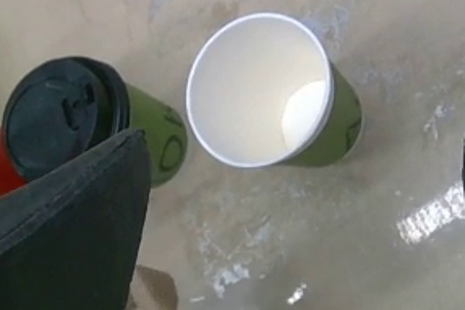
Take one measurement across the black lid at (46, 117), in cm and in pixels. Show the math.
Actual size ≈ 8.7 cm
Edges: (3, 143), (118, 75)
Size in pixels = √((118 − 3)² + (143 − 75)²) = 134 px
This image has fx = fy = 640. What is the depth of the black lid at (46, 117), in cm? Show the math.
Depth = focal length × actual size / size in pixels = 640 × 8.7 / 134 = 41.6 cm
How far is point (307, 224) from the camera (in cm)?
43.9
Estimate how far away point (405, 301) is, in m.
0.402
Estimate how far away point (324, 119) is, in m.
0.345
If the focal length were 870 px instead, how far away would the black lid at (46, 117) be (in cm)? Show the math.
Depth = focal length × actual size / size in pixels = 870 × 8.7 / 134 = 56.5 cm
